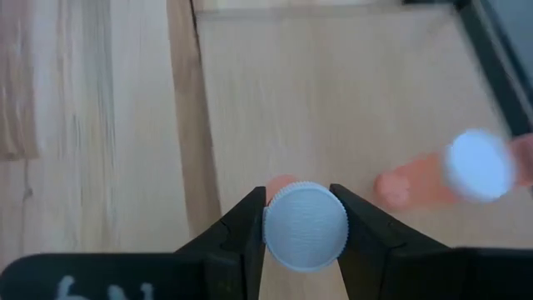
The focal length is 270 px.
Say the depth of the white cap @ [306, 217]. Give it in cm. 8.2 cm from the camera.
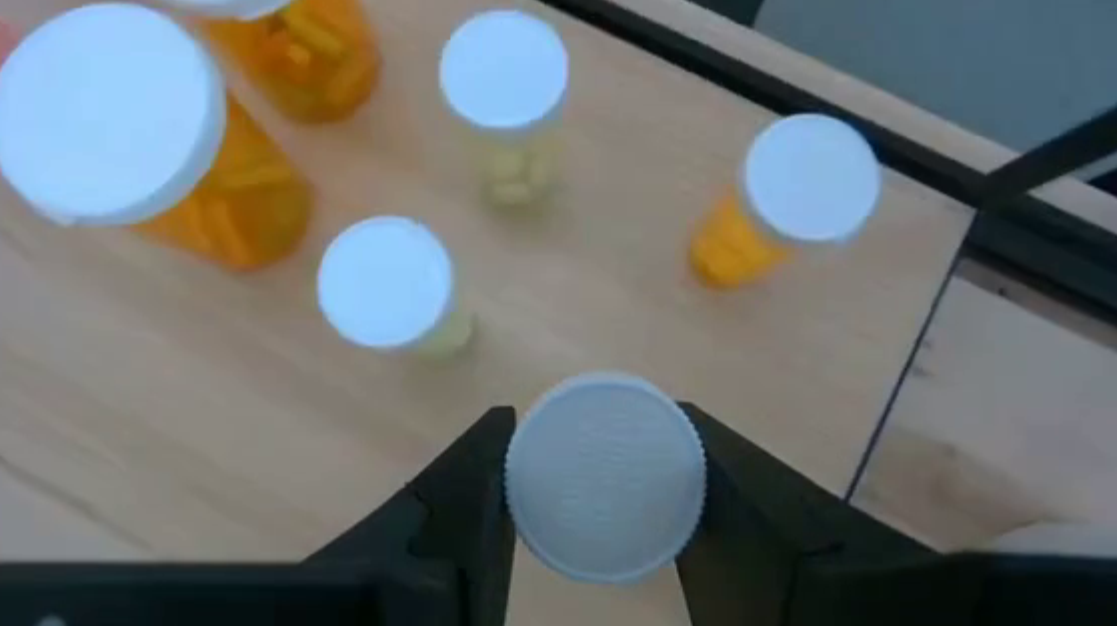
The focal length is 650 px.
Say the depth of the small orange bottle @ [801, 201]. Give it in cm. 12.3 cm from the camera.
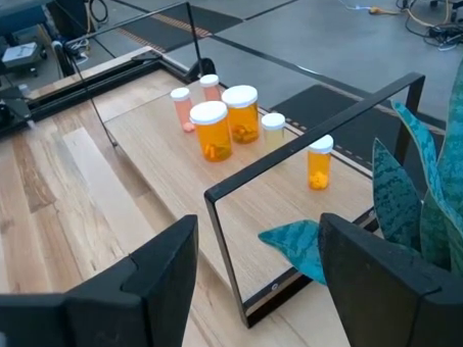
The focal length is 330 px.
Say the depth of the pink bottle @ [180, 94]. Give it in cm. 45.1 cm from the camera.
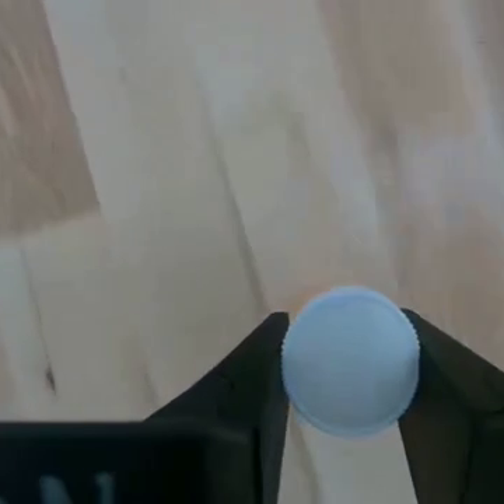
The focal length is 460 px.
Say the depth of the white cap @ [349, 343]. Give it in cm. 8.6 cm from the camera.
